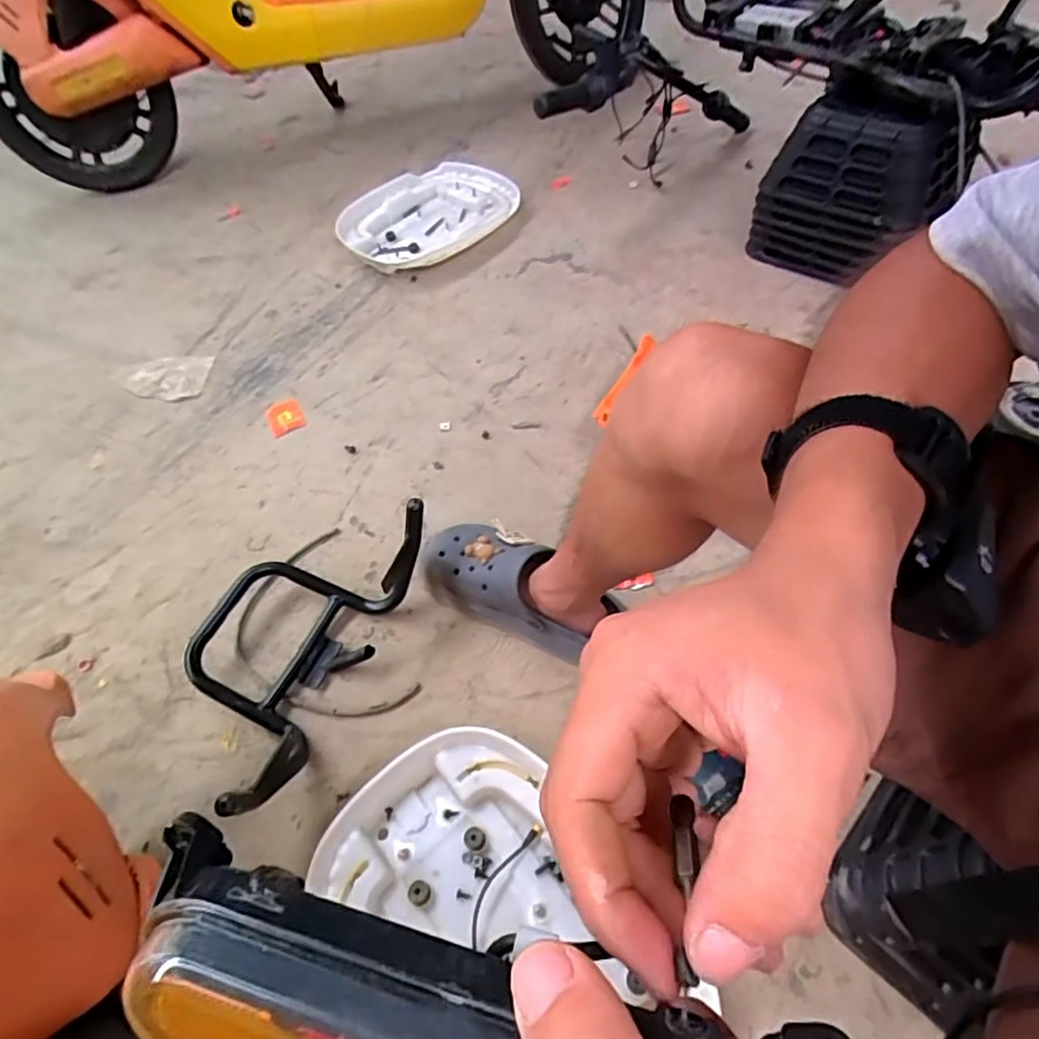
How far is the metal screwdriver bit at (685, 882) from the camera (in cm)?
15.6
